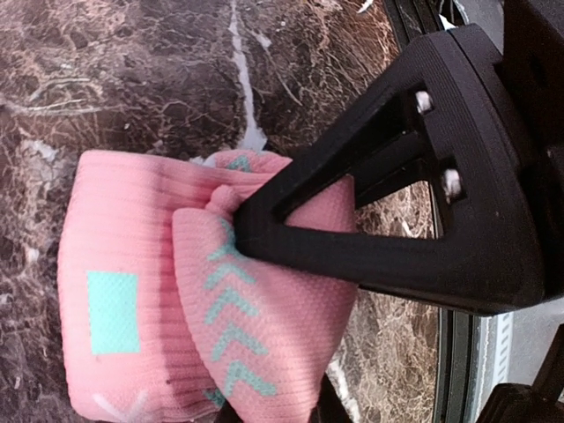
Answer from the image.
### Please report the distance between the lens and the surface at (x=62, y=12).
Close to 8.9 centimetres.

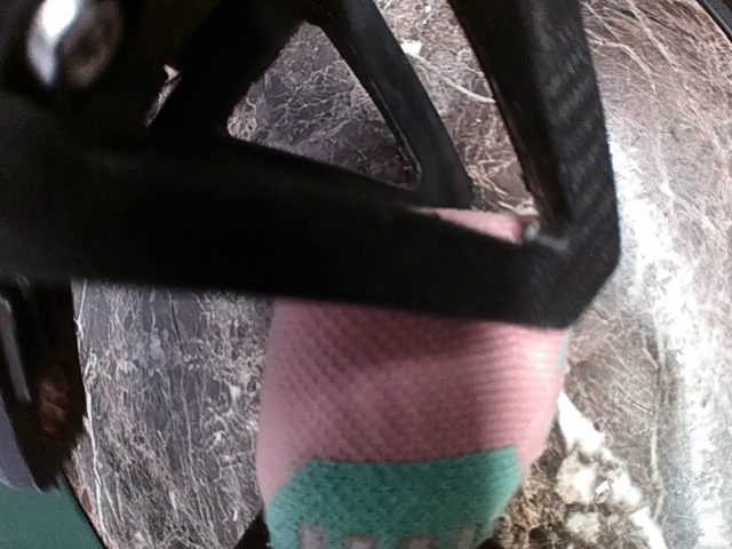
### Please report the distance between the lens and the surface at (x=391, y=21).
Close to 12.2 centimetres.

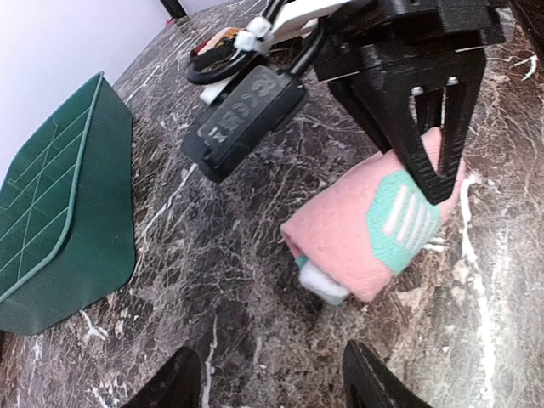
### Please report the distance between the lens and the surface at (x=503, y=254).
Close to 13.1 centimetres.

